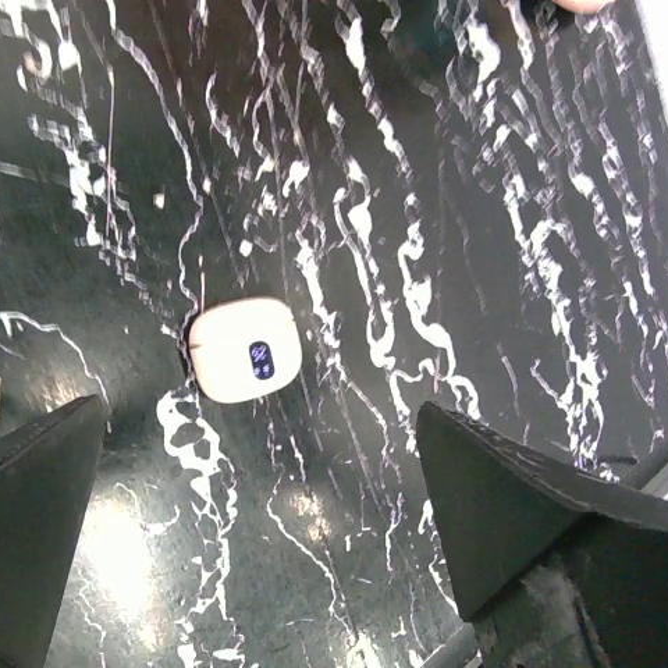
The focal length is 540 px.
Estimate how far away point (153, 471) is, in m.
0.243
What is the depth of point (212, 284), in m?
0.265
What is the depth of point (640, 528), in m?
0.062
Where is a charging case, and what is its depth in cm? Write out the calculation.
Location: (245, 355)
Edge pixels: (232, 303), (258, 395)
Size in the image = √((258 - 232)² + (395 - 303)²) = 96 px
True size ≈ 4.4 cm
Depth = focal length · true size / size in the image = 540 · 4.4 / 96 = 24.8 cm
